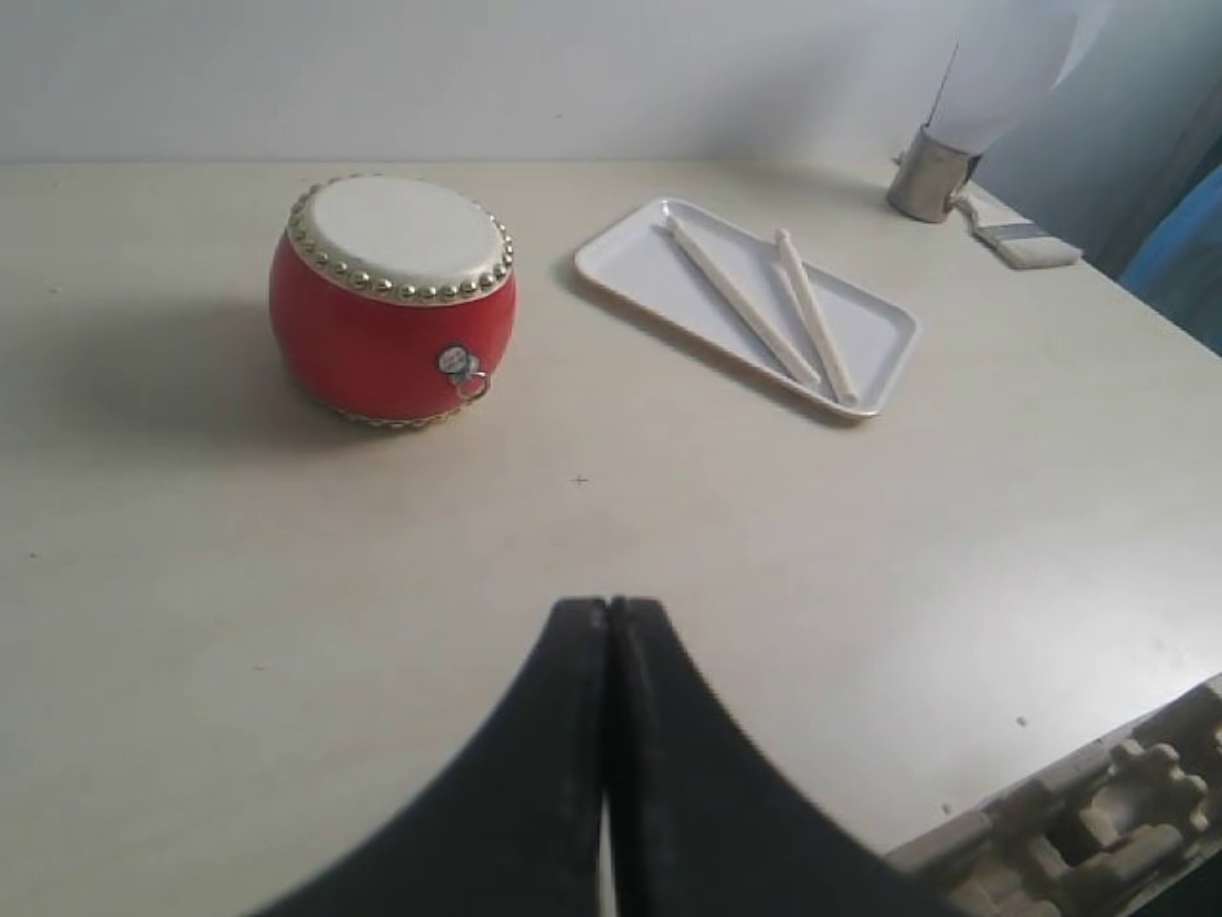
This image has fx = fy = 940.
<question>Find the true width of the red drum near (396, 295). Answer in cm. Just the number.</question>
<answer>12.9</answer>
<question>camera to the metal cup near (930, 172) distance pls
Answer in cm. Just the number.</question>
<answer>91.7</answer>
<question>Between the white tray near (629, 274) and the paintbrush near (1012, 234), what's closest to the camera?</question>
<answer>white tray</answer>
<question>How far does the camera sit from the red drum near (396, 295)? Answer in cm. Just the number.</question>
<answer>46.8</answer>
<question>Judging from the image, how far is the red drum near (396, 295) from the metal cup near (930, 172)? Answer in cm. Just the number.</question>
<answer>63.9</answer>
